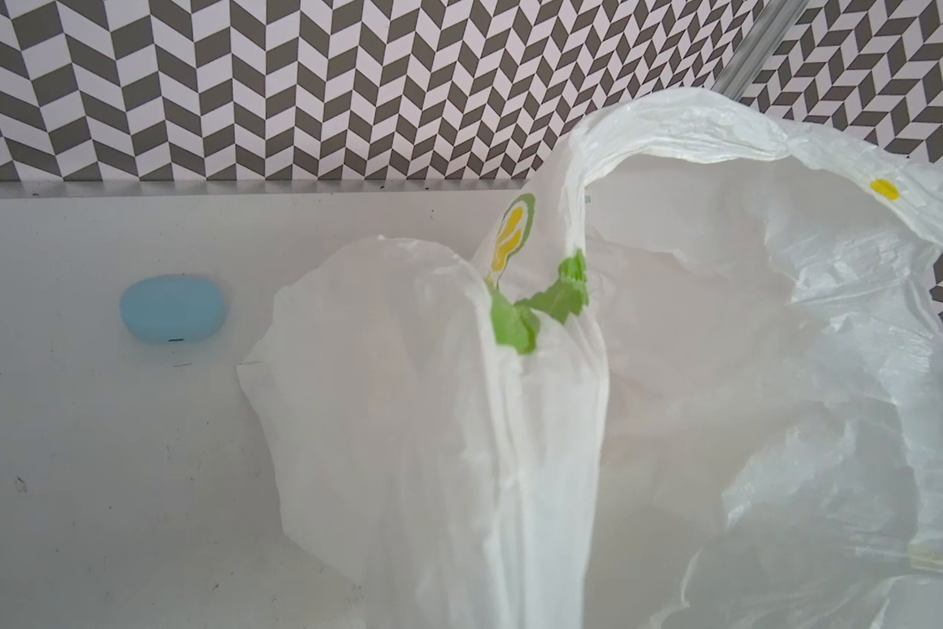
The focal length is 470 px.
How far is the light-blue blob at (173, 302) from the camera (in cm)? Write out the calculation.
Actual size ≈ 4.8 cm
Opposite edges: (173, 275), (173, 342)
Size in the image = 342 − 275 = 67 px
Depth = focal length × actual size ÷ size in the image = 470 × 4.8 ÷ 67 = 33.7 cm
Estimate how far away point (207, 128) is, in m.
0.413
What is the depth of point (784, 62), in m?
0.636
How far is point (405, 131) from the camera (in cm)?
50.6
